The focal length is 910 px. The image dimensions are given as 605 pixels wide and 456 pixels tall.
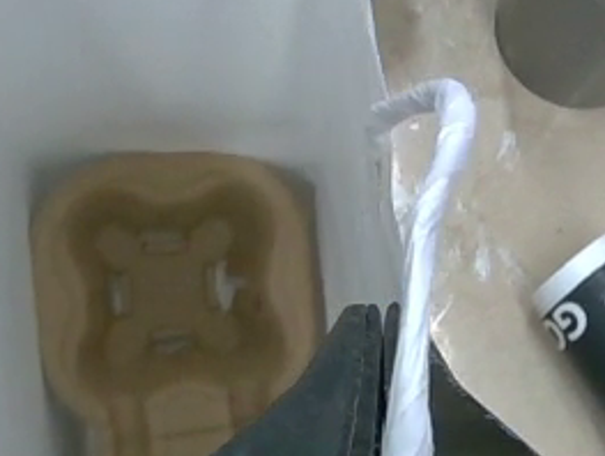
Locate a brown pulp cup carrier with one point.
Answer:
(180,295)

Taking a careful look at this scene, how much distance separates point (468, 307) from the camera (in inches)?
20.55

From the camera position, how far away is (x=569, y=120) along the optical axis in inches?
21.28

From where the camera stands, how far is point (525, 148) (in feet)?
1.766

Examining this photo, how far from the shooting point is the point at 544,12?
464mm

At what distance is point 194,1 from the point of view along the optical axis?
22.9 centimetres

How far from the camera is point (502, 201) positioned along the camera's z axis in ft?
1.749

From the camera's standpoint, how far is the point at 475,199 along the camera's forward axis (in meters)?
0.534

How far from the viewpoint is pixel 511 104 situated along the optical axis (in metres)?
0.543

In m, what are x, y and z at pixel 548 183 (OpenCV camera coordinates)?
(0.148, -0.027, 0.534)
